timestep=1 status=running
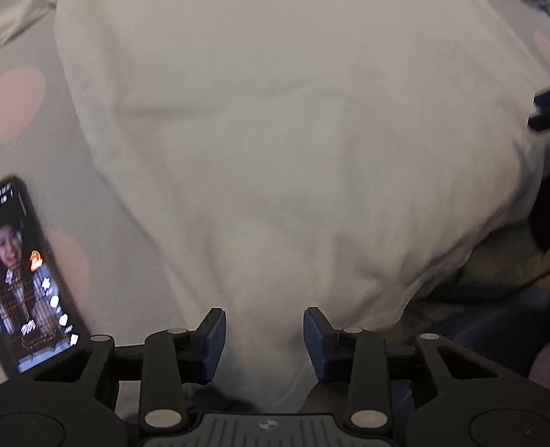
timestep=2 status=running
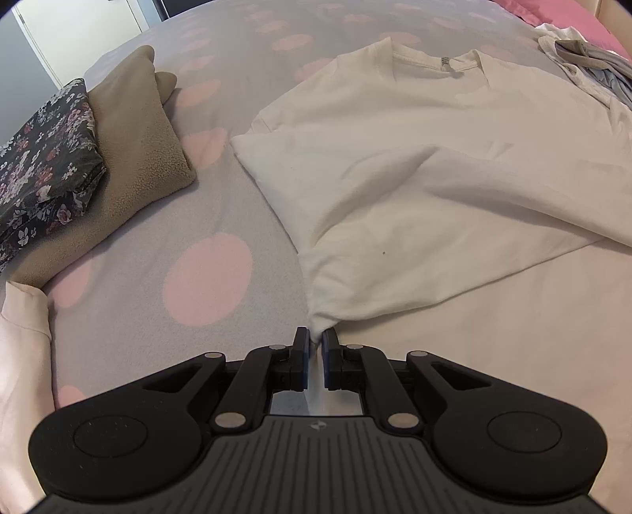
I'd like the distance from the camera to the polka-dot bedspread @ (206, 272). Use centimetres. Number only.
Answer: 19.9
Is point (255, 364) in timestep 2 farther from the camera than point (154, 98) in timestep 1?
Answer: No
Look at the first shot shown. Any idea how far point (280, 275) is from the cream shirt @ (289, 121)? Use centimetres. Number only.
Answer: 11.3
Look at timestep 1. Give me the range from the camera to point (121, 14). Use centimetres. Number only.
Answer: 24.4
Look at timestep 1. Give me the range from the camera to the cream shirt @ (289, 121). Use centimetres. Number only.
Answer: 25.2
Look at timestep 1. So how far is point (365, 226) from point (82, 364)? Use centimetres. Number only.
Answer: 19.8
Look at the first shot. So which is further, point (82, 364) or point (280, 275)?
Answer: point (280, 275)
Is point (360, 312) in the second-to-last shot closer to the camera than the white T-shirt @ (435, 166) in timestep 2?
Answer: No
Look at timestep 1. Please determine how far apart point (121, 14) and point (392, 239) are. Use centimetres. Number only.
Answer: 29.0
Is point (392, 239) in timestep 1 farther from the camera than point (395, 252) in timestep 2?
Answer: Yes
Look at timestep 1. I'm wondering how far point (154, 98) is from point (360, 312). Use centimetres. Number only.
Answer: 21.2
